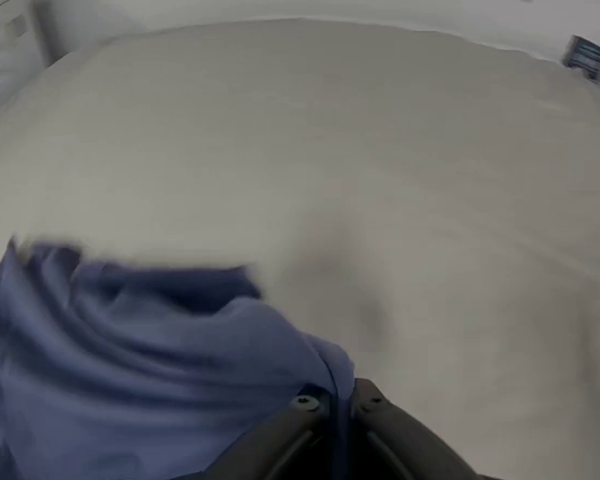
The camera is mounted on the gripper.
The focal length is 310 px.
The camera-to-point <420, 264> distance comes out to 24.4cm.
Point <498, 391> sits 18.1cm from the camera.
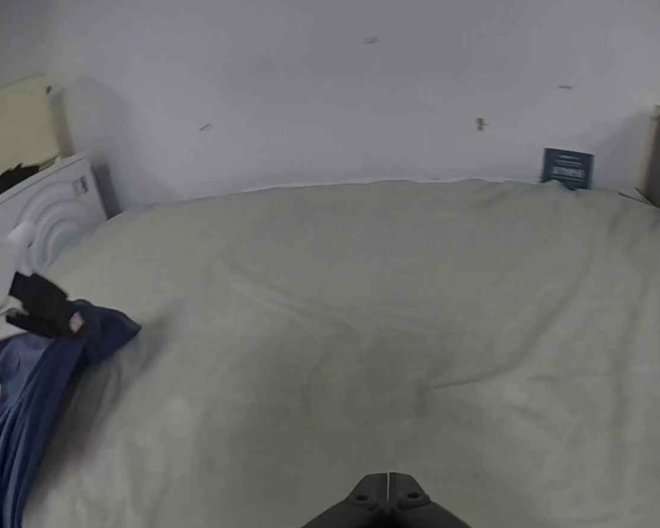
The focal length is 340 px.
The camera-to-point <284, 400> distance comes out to 32.6cm.
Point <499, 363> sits 31.2cm from the camera.
